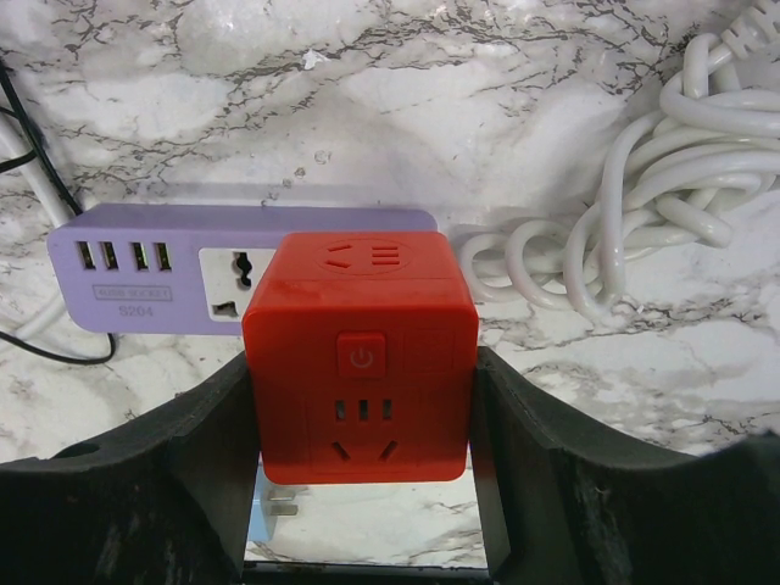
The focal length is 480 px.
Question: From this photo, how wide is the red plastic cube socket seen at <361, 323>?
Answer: approx. 0.057 m

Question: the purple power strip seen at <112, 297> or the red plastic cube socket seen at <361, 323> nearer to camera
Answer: the red plastic cube socket

